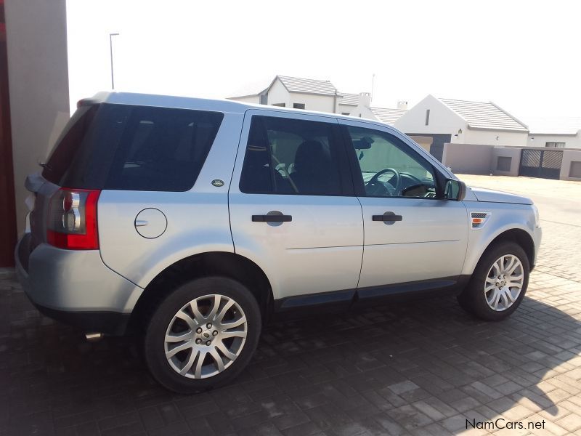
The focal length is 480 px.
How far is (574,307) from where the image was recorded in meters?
5.44

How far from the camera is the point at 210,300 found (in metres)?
3.25

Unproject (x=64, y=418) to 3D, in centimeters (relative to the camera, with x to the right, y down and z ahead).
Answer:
(-139, 123, 297)

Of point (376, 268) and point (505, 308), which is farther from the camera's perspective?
point (505, 308)

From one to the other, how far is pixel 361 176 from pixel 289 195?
72cm

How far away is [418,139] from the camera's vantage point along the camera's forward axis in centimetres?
1889

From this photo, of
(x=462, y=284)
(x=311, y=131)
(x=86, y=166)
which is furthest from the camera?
(x=462, y=284)

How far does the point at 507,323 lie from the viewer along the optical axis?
15.9 ft

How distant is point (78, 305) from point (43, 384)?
88 centimetres

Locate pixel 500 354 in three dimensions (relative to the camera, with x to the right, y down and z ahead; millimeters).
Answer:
(1798, 1169, 4129)

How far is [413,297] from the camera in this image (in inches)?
168

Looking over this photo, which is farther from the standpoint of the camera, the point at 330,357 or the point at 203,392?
the point at 330,357

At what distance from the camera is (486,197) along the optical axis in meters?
4.56

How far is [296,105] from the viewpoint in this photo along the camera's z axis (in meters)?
43.5

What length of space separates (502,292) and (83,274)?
3891mm

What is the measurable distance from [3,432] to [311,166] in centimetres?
263

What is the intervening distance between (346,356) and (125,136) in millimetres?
2433

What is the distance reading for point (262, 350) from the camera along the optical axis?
4023 mm

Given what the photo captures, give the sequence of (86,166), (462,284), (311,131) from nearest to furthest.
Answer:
(86,166)
(311,131)
(462,284)

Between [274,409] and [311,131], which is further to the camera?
[311,131]

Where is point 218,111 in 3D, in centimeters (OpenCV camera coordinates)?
(-50, -74, 336)

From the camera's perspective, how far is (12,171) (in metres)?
5.62

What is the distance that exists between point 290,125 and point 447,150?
98.8 feet
